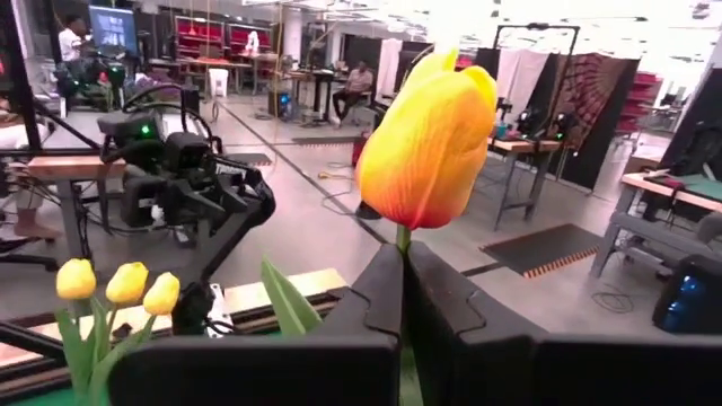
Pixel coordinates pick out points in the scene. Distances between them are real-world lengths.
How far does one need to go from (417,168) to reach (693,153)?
13.362 ft

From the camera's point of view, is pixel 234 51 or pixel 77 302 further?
pixel 234 51

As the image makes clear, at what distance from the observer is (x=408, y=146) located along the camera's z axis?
9.1 cm

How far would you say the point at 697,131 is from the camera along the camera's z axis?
9.989 feet

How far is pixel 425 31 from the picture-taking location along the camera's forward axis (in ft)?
17.36

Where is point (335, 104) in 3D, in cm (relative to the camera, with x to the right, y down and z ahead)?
(-41.2, -162.6, 611.8)

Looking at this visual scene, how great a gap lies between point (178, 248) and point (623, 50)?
5289 millimetres

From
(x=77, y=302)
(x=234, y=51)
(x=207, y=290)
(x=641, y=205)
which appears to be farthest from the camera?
(x=234, y=51)

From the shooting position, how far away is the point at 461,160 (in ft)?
0.30

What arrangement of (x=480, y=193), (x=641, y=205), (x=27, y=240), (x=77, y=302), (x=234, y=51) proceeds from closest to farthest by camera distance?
(x=77, y=302), (x=27, y=240), (x=641, y=205), (x=480, y=193), (x=234, y=51)

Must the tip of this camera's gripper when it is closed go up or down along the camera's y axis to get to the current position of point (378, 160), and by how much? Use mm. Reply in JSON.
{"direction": "up", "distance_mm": 29}

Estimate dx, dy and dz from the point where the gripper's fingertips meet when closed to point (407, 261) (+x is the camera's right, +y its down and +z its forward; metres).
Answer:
(0.001, -0.004, -0.018)

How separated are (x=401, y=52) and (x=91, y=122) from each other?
4.07 metres

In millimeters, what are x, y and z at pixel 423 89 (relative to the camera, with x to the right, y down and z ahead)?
(16, -28, 92)

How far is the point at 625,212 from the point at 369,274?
3.62 meters

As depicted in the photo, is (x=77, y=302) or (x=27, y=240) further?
(x=27, y=240)

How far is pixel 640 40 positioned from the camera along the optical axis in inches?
169.12

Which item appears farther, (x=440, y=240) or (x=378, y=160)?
(x=440, y=240)

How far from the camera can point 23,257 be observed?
7.498ft

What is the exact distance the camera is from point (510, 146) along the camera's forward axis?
3434 mm

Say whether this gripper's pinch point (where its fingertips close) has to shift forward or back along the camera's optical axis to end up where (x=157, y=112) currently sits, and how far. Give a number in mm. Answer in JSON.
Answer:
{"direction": "forward", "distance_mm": 448}

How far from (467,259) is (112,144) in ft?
10.01

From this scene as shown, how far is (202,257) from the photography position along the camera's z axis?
75.6 centimetres

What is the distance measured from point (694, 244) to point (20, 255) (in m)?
4.53

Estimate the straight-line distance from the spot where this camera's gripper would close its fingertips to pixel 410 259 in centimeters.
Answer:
1.9

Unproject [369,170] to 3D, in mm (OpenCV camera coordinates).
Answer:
(2, -8, 99)

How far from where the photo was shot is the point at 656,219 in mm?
2896
